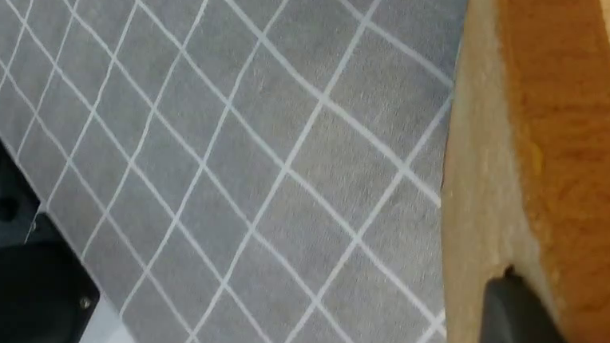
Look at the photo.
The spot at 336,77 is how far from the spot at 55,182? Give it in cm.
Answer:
24.7 cm
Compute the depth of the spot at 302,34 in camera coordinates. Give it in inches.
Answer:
13.3 in
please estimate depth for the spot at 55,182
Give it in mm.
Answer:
484 mm
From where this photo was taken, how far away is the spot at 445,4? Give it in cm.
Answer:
28.9 cm
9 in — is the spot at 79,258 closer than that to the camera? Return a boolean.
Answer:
false
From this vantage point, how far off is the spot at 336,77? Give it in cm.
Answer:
32.6 cm
